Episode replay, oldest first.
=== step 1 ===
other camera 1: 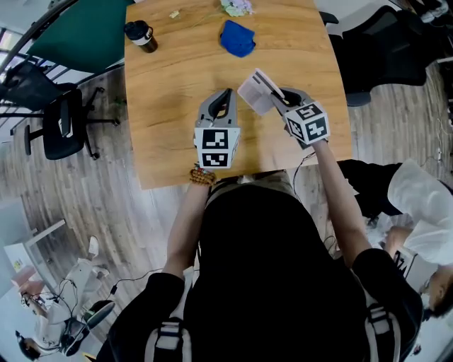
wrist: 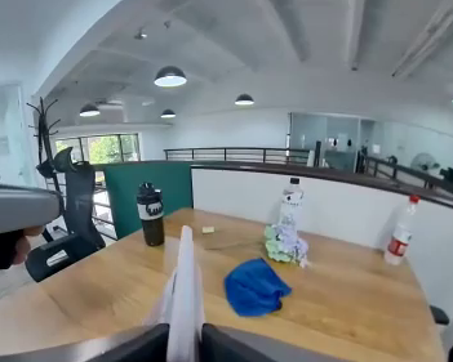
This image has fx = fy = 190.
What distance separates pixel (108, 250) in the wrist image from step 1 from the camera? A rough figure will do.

Approximately 546 mm.

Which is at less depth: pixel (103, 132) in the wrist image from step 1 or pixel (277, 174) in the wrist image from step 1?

Pixel (277, 174) in the wrist image from step 1, I think.

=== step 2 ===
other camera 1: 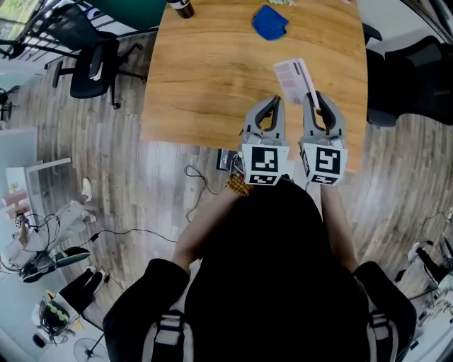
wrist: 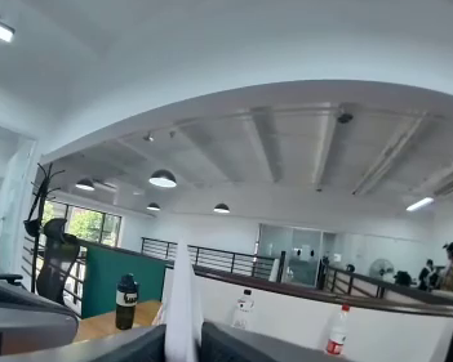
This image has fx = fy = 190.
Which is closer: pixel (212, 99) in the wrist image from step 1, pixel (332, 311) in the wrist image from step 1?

Pixel (332, 311) in the wrist image from step 1 is nearer the lens.

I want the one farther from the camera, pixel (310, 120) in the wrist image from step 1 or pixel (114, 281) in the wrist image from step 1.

Pixel (310, 120) in the wrist image from step 1, I'd say.

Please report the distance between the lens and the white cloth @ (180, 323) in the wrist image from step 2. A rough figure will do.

Approximately 75 mm.

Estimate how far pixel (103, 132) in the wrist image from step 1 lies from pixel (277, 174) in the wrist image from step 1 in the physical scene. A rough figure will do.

Close to 6103 mm.

